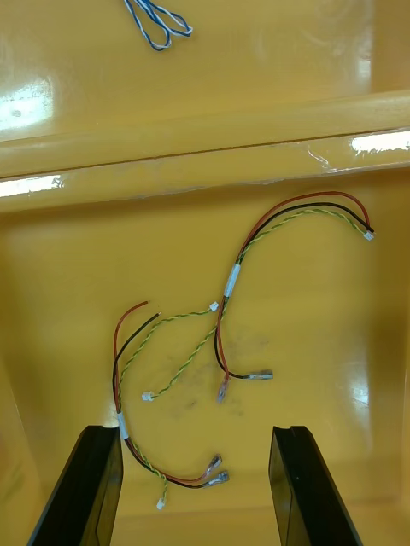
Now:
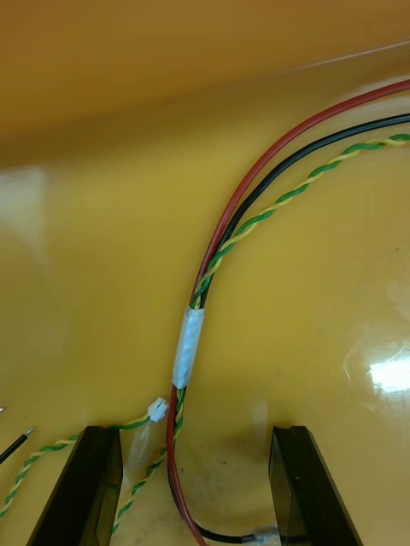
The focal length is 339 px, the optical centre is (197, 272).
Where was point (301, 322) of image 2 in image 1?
[278, 275]
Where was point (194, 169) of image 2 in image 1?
[244, 212]
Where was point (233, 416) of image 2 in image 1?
[246, 314]
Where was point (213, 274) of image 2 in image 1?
[245, 252]
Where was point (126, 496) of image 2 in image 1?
[194, 349]
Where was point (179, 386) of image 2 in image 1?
[227, 295]
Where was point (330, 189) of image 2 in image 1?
[292, 225]
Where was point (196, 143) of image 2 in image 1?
[246, 203]
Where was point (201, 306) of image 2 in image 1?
[239, 264]
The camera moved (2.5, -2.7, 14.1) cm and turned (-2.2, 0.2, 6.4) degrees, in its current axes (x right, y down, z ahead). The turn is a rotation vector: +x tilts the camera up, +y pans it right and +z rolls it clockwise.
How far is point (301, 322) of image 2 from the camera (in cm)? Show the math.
Match in image 1: (278, 275)
Lens distortion: small
Corrected for the turn = (278, 275) rotated by (2.2, -0.2, -6.4) degrees = (276, 253)
Disparity in y = 253 - 322 = -69 px
Pixels from centre = 253 - 272 = -19 px
Depth = (focal length * move down - pixels from centre * move ahead) / disparity = (339 * (-2.7) - (-19) * 14.1) / (-69) = (-915.3 - (-267.9)) / (-69) = -647.4 / (-69) = 9.4 cm
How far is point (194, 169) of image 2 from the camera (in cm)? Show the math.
Match in image 1: (244, 212)
Lens distortion: small
Corrected for the turn = (244, 212) rotated by (2.2, -0.2, -6.4) degrees = (235, 194)
Disparity in x = 235 - 194 = 41 px
Pixels from centre = 235 - 197 = 38 px
Depth = (focal length * move right - pixels from centre * move ahead) / disparity = (339 * 2.5 - 38 * 14.1) / 41 = (847.5 - 535.8) / 41 = 311.7 / 41 = 7.6 cm
